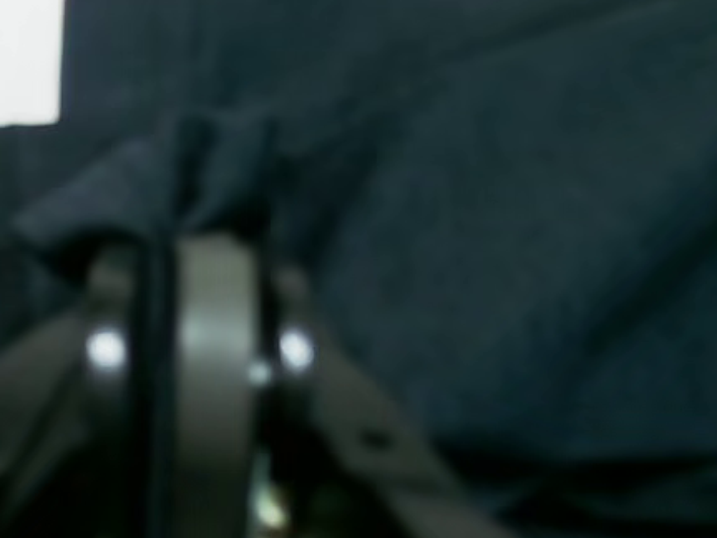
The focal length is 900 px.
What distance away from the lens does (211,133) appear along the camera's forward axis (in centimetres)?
14.2

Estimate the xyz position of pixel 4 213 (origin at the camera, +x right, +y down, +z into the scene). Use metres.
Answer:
(-0.060, -0.010, 0.145)

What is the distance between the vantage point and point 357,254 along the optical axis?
140mm

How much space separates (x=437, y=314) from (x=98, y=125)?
6.3 cm

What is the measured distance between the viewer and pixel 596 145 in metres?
0.139

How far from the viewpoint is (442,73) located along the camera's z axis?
14.5cm

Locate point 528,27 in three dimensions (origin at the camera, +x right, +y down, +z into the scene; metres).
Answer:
(0.024, -0.035, 0.147)

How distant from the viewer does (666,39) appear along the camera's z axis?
0.143m

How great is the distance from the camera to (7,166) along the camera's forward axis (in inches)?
5.78

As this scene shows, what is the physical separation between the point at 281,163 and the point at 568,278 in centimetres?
4.5

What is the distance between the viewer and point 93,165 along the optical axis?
0.146 metres

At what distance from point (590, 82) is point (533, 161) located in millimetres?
14

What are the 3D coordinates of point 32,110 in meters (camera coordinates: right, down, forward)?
(-0.057, -0.028, 0.155)

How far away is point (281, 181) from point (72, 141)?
36mm

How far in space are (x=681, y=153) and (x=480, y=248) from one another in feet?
0.095

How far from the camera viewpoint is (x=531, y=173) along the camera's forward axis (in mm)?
140

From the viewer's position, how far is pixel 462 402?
0.128 meters

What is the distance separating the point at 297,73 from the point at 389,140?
0.061 feet
